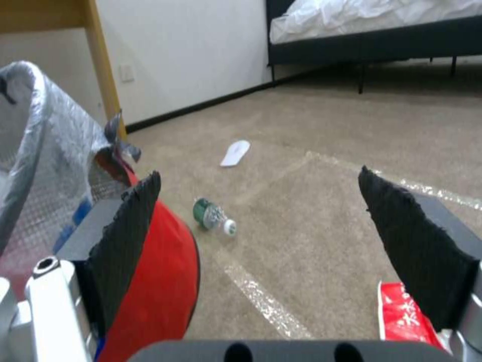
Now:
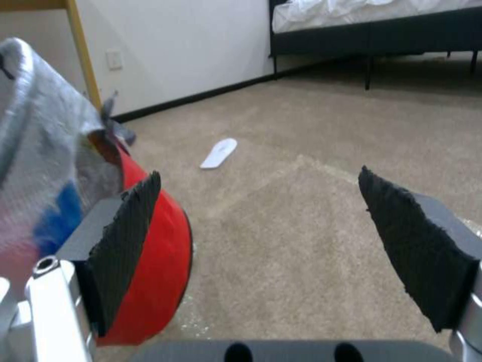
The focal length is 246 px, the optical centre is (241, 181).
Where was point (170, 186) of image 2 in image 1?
[195, 183]
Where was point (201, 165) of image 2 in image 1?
[221, 164]
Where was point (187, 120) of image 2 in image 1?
[197, 127]
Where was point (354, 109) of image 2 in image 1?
[351, 111]
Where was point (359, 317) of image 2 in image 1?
[374, 263]
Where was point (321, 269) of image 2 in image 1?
[340, 235]
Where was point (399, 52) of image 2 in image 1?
[388, 58]
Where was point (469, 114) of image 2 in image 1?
[451, 111]
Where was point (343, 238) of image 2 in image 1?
[355, 212]
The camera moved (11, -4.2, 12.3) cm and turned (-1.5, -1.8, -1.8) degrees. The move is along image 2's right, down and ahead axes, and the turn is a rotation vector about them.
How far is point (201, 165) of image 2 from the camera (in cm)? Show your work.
In image 1: (221, 164)
Lens distortion: small
Without the rotation = (221, 164) rotated by (1.5, 1.8, 1.8) degrees = (229, 157)
Shift in x = 229 − 201 = 28 px
Pixels from centre = 229 − 241 = -12 px
Depth = (focal length × move right − pixels from centre × move ahead) ÷ shift = (246 × 11 − (-12) × 12.3) ÷ 28 = (2706 − (-147.6)) ÷ 28 = 2853.6 ÷ 28 = 101.9 cm
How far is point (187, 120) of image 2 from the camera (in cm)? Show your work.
In image 1: (197, 127)
Lens distortion: small, but non-square pixels can throw off triangulation
Depth by eye ≈ 163.6 cm
